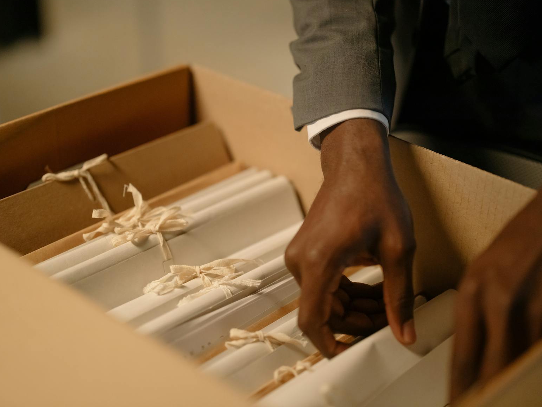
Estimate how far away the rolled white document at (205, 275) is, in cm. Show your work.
Opposite edges: (108, 312), (299, 226)
Real size ~ 22.2 cm
Size in the image = sqrt((299 - 108)**2 + (312 - 226)**2) = 209 px
Focal length ~ 520 px
Distance from the camera = focal length * real size / size in the image = 520 * 22.2 / 209 = 55.2 cm
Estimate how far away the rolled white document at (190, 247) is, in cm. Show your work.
Opposite edges: (81, 293), (297, 197)
Real size ~ 29.3 cm
Size in the image = sqrt((297 - 81)**2 + (293 - 197)**2) = 236 px
Distance from the camera = focal length * real size / size in the image = 520 * 29.3 / 236 = 64.6 cm
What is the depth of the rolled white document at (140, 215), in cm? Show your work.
Opposite edges: (36, 266), (272, 175)
Real size ~ 33.9 cm
Size in the image = sqrt((272 - 36)**2 + (266 - 175)**2) = 253 px
Distance from the camera = focal length * real size / size in the image = 520 * 33.9 / 253 = 69.7 cm
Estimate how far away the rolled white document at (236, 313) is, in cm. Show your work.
Opposite edges: (169, 346), (298, 288)
Real size ~ 14.7 cm
Size in the image = sqrt((298 - 169)**2 + (346 - 288)**2) = 141 px
Distance from the camera = focal length * real size / size in the image = 520 * 14.7 / 141 = 54.2 cm
